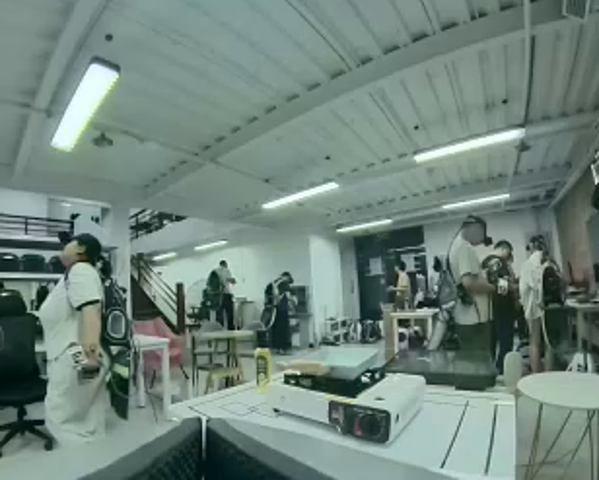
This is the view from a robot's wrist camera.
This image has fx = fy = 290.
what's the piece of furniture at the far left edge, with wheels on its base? an office chair
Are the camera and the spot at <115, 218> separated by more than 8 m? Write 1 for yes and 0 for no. 0
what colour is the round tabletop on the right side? the round tabletop is white.
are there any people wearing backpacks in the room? yes, there are
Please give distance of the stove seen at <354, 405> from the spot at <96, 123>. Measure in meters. 3.36 m
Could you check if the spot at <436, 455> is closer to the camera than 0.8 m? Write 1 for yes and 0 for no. 1
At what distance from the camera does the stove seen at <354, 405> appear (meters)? 0.62 m
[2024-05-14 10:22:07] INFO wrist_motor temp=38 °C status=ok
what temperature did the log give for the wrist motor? 38 °c
